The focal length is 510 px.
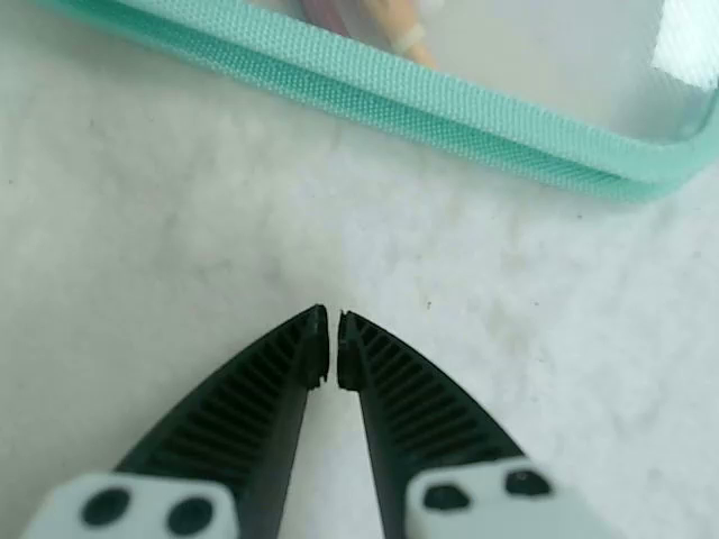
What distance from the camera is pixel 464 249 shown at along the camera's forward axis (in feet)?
0.565

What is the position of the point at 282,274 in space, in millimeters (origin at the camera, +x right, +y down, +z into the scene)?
(-28, 2, 165)

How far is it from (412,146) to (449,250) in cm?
3.8

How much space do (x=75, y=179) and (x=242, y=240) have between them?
2.20 inches

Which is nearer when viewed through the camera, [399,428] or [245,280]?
[399,428]

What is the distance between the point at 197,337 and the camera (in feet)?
0.528

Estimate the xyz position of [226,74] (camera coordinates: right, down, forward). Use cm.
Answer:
(-4.6, -6.3, 16.4)

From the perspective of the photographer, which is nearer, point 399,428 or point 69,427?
point 399,428

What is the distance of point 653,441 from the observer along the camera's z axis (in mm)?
174

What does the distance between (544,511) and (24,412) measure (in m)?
0.156

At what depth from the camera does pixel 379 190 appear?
0.170 m

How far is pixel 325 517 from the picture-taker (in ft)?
0.531

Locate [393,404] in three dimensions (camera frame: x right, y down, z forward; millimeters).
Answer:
(5, 27, 101)

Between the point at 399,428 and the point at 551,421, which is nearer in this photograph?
the point at 399,428

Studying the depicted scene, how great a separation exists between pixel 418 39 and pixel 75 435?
0.167m

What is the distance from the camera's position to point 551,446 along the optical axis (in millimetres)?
171

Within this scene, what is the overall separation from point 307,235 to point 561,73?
4.24 inches

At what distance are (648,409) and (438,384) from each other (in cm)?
10.9

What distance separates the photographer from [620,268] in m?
0.178

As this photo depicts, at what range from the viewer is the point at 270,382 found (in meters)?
0.109

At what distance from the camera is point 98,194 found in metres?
0.162
